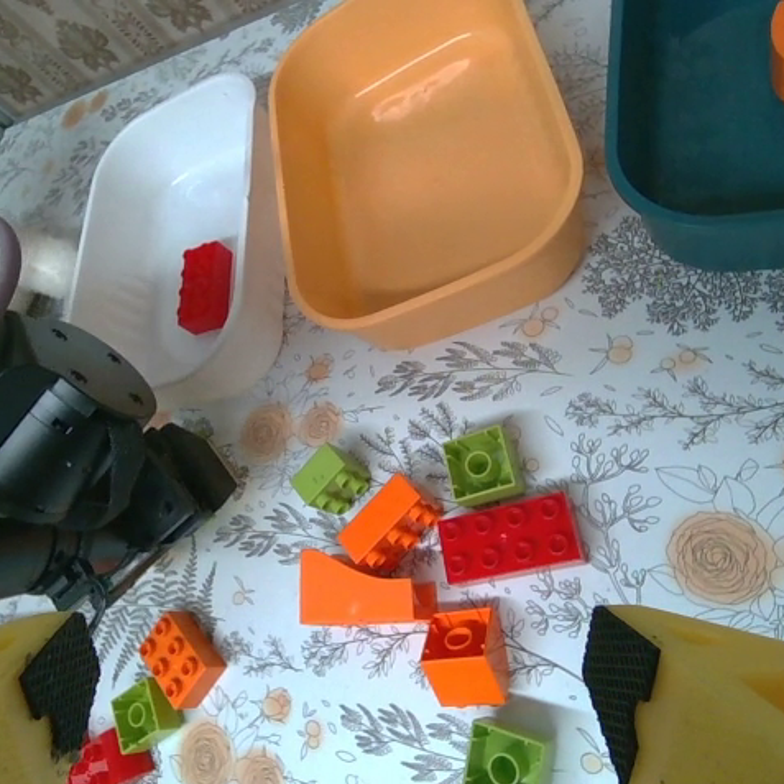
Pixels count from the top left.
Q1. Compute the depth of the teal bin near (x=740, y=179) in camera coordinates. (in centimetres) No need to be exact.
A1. I'd estimate 31 cm.

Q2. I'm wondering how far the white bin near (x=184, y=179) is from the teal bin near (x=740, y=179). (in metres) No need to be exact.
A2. roughly 0.40 m

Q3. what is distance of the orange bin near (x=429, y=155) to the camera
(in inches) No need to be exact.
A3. Depth: 17 in.

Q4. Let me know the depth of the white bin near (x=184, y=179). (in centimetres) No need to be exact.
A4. The camera is 54 cm from the white bin near (x=184, y=179).

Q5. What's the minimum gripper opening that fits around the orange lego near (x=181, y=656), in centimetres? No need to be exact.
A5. Something like 4 cm.

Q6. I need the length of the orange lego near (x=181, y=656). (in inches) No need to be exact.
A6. Estimated 2 in.

